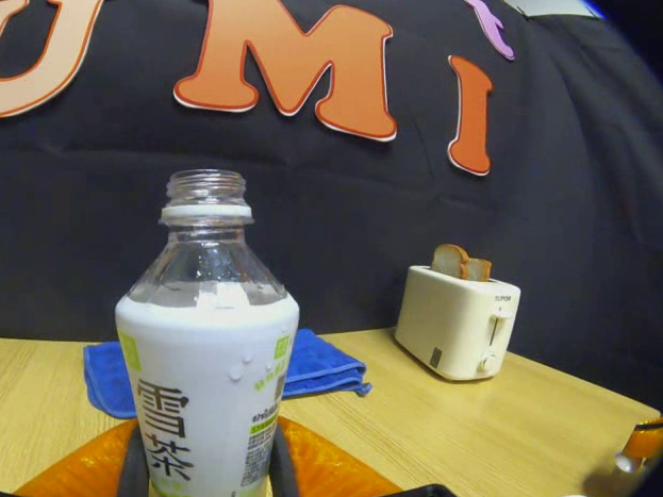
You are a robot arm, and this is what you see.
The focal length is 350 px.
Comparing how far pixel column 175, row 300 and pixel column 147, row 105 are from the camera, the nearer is pixel column 175, row 300.
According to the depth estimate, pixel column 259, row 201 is 26 centimetres from the camera.
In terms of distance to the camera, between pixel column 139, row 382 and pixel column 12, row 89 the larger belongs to pixel column 12, row 89.
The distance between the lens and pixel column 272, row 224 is 27 centimetres.
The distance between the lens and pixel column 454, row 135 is 36 centimetres.
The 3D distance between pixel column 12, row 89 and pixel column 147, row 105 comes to 12 centimetres.
